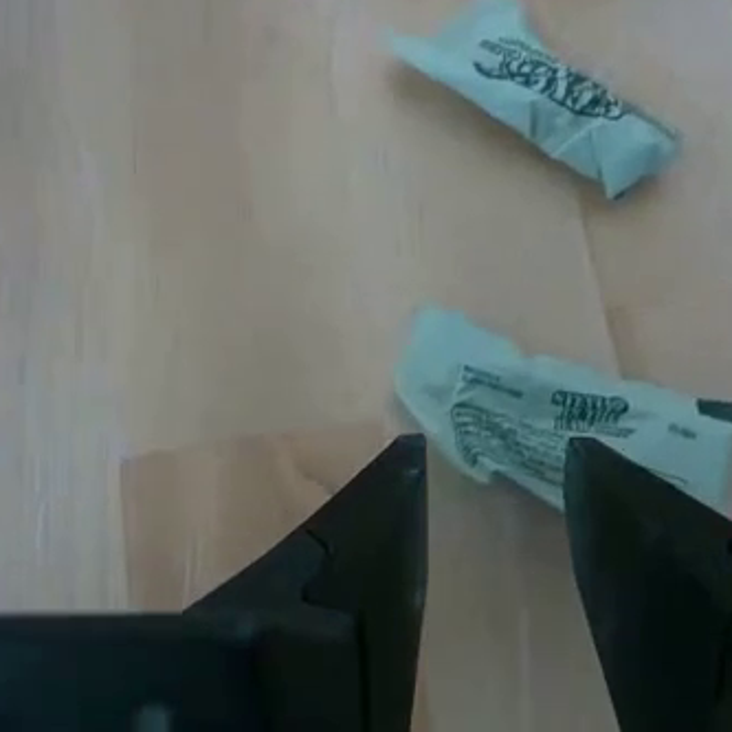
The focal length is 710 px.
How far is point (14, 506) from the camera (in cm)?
11.3
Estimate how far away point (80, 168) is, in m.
0.13
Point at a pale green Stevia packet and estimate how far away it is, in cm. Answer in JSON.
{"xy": [484, 58], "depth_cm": 13.7}
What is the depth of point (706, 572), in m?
0.07
